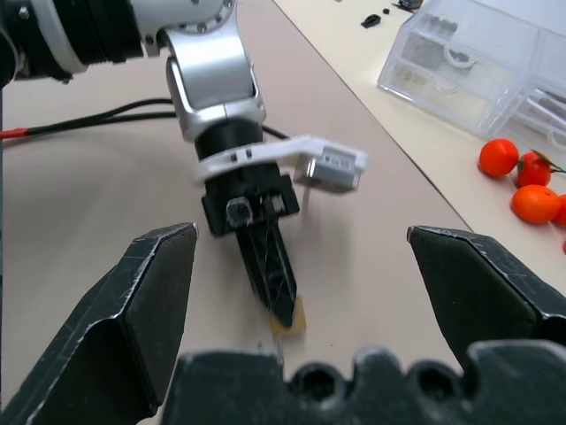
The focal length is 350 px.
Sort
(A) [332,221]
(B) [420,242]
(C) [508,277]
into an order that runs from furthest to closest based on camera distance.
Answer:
(A) [332,221]
(B) [420,242]
(C) [508,277]

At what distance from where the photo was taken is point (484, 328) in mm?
70

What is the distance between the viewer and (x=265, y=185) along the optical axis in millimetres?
200

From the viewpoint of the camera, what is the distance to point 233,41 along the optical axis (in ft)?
0.676

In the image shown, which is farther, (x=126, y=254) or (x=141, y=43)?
(x=141, y=43)

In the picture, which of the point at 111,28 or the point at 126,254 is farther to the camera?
the point at 111,28

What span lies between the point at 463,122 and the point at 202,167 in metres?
0.365

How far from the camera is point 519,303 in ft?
0.202

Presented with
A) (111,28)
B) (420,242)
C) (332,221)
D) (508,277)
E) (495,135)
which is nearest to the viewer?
(508,277)

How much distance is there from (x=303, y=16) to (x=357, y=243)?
44.0 cm

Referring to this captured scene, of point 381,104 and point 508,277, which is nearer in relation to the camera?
point 508,277

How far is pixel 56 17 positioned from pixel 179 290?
17.7cm

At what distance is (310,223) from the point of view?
29.7 centimetres

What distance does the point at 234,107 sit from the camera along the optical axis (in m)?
0.210

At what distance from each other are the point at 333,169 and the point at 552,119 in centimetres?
32.3

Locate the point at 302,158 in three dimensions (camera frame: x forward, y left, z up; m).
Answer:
(0.213, -0.013, 0.033)

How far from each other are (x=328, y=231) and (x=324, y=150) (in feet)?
0.331

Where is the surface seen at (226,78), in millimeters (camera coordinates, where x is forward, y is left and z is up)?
(207, 32, 79)

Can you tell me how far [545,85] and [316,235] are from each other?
304 mm

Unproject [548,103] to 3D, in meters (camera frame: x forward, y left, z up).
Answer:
(0.374, -0.290, 0.117)

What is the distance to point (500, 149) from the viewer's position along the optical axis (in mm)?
367

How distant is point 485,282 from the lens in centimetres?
7.0

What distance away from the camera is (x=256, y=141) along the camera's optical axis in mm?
213
